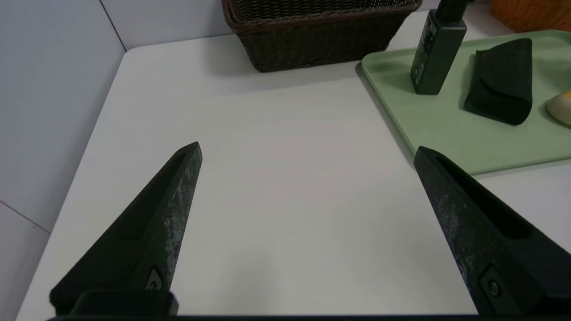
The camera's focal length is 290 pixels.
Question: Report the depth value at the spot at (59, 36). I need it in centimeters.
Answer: 40.1 cm from the camera.

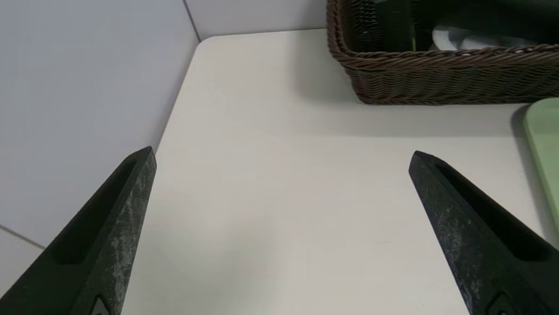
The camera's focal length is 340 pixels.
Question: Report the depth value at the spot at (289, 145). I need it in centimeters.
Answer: 42.0 cm from the camera.

